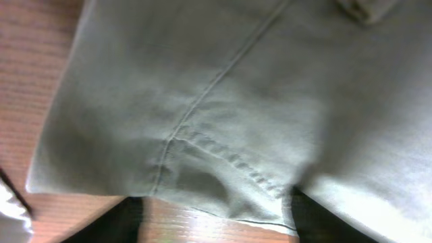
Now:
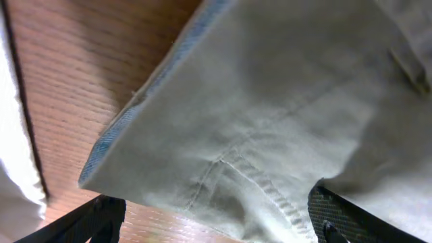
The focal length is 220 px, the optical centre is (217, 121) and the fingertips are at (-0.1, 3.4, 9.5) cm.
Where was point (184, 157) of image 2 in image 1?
[130, 139]
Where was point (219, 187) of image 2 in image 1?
[185, 168]
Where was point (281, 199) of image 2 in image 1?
[255, 174]
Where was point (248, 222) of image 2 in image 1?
[232, 199]
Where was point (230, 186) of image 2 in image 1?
[199, 165]
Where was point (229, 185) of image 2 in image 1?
[197, 164]
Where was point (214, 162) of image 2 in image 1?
[169, 140]
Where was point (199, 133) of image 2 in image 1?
[136, 111]
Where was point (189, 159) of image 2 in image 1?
[137, 141]
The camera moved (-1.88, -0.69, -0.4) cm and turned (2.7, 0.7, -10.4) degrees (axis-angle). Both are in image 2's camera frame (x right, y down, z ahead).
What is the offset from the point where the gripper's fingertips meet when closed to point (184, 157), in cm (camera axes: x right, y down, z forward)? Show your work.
In image 1: (130, 139)
Lens distortion: small
Corrected for the turn = (130, 139) rotated by (-2.7, -0.7, 10.4) degrees = (124, 133)
Shift in x = 124 - 184 = -60 px
Pixels from centre = 124 - 217 = -93 px
Depth = (focal length · move right - pixels from centre · move ahead) / shift = (220 · (-1.88) - (-93) · (-0.4)) / (-60) = (-413.6 - 37.2) / (-60) = -450.8 / (-60) = 7.5 cm
Right of the camera = (x - centre x) · depth / focal length = (184 - 217) · 7.5 / 220 = -1.1 cm
Down from the camera = (y - centre y) · depth / focal length = (157 - 121) · 7.5 / 220 = 1.2 cm
From the fingertips = (right, down, depth) - fingertips = (-1.1, 1.2, 7.5) - (-0.1, 3.4, 9.5) = (-1.0, -2.2, -2.0) cm
Between the fingers? no
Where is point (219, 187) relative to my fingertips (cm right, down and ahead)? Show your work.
In image 1: (185, 168)
Lens distortion: small
Corrected for the turn = (185, 168) rotated by (-2.7, -0.7, 10.4) degrees = (173, 172)
Shift in x = 173 - 219 = -46 px
Pixels from centre = 173 - 217 = -44 px
Depth = (focal length · move right - pixels from centre · move ahead) / shift = (220 · (-1.88) - (-44) · (-0.4)) / (-46) = (-413.6 - 17.6) / (-46) = -431.2 / (-46) = 9.4 cm
Right of the camera = (x - centre x) · depth / focal length = (219 - 217) · 9.4 / 220 = 0.1 cm
Down from the camera = (y - centre y) · depth / focal length = (187 - 121) · 9.4 / 220 = 2.8 cm
From the fingertips = (right, down, depth) - fingertips = (0.1, 2.8, 9.4) - (-0.1, 3.4, 9.5) = (0.2, -0.6, -0.1) cm
Between the fingers? yes
